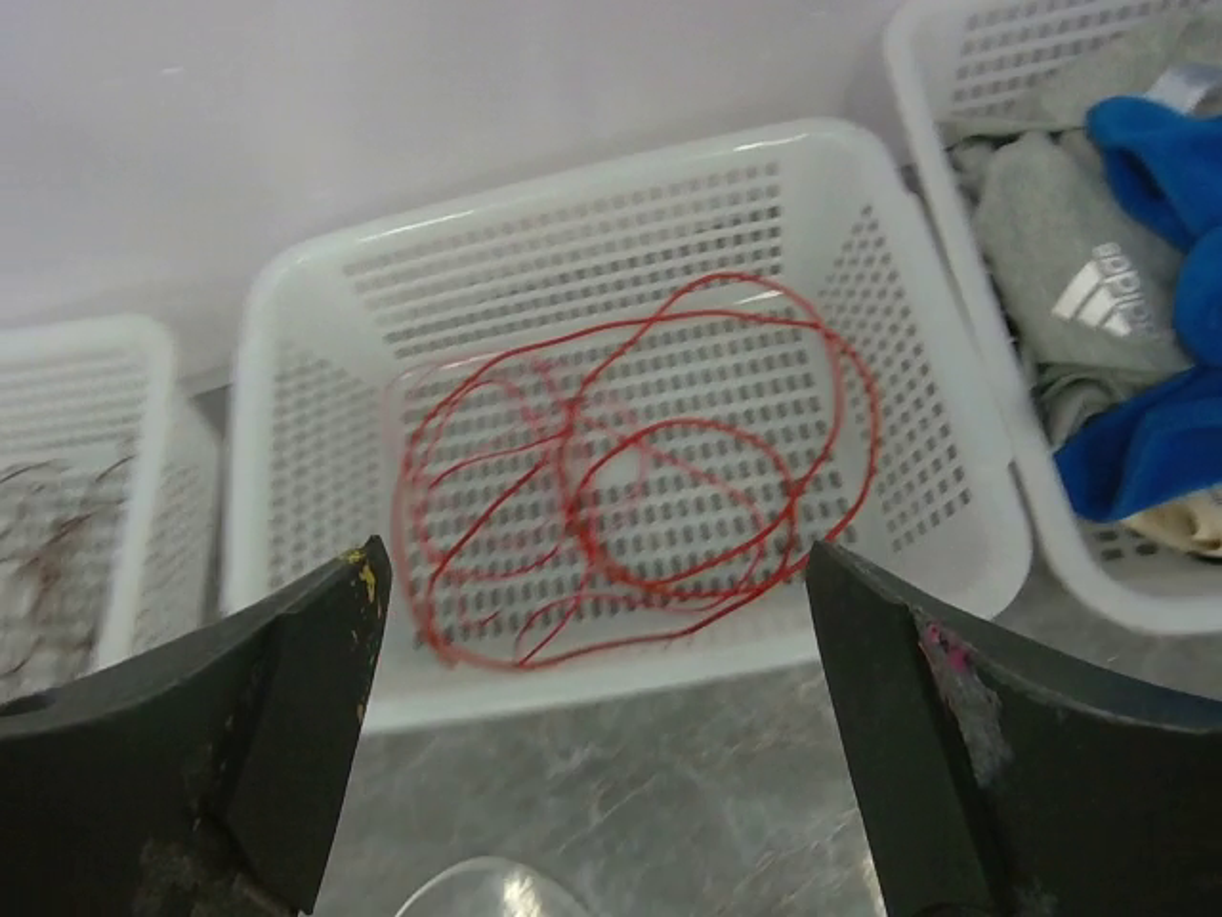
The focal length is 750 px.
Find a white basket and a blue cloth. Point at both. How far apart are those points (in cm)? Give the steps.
White basket: at (804, 205), depth ≈ 41.2 cm
Blue cloth: at (1148, 453), depth ≈ 31.5 cm
Difference across the image ≈ 18.4 cm
Depth difference = 41.2 - 31.5 = 9.7 cm
Distance = √(difference across the image² + depth difference²) = √(18.4² + 9.7²) = 20.8 cm
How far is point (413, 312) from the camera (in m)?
0.460
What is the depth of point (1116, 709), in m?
0.070
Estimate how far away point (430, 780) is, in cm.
40.1
